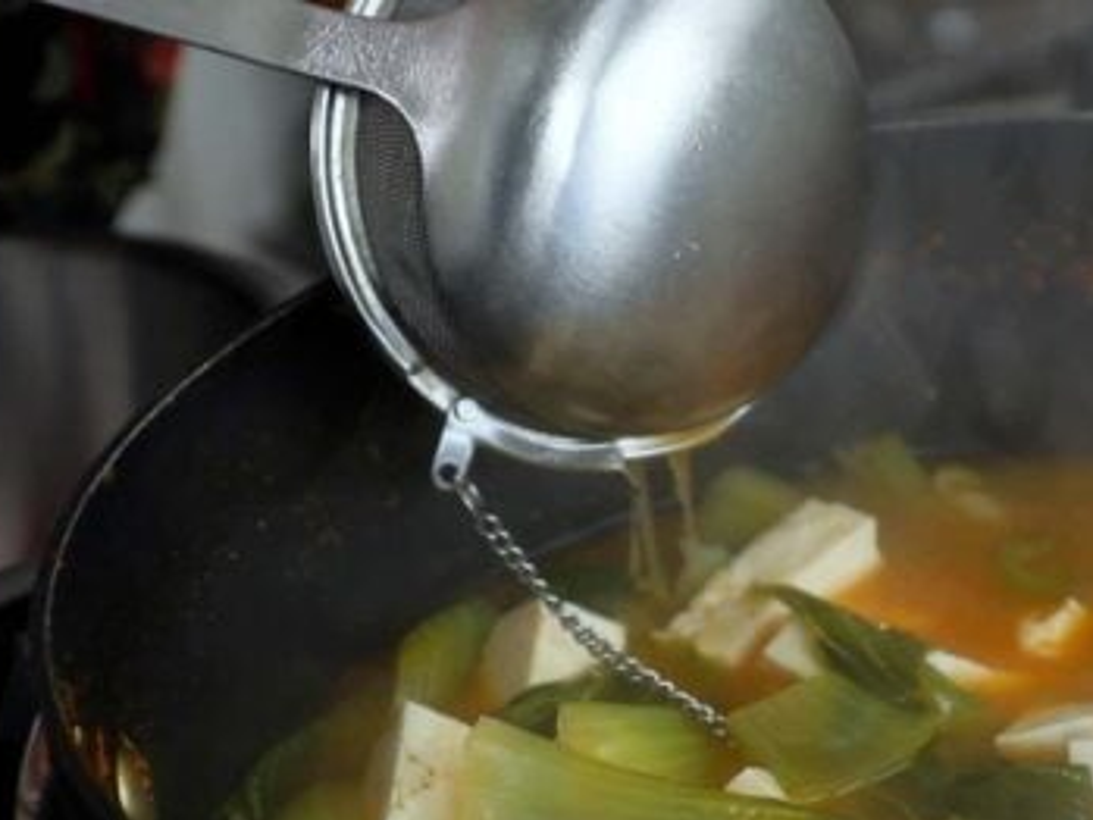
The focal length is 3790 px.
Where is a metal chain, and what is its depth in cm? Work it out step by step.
Location: (571, 615)
Edges: (440, 474), (728, 737)
Apparent span = √((728 - 440)² + (737 - 474)²) = 390 px
Real span ≈ 5.6 cm
Depth = focal length · real span / apparent span = 3790 · 5.6 / 390 = 54.4 cm
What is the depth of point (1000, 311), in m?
0.614
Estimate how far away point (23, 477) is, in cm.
65.5
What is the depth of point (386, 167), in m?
0.494
